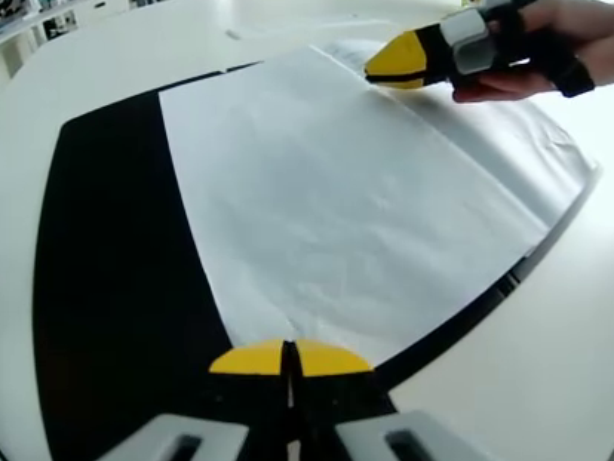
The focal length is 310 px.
distance from the black cover near (x=109, y=272) to the surface at (x=435, y=203) is roughly 18.9 centimetres
Of the surface at (x=175, y=248) and the surface at (x=104, y=3), the camera is closer to the surface at (x=175, y=248).
Given the surface at (x=85, y=406) and the surface at (x=435, y=203), the farther one from the lens is the surface at (x=435, y=203).
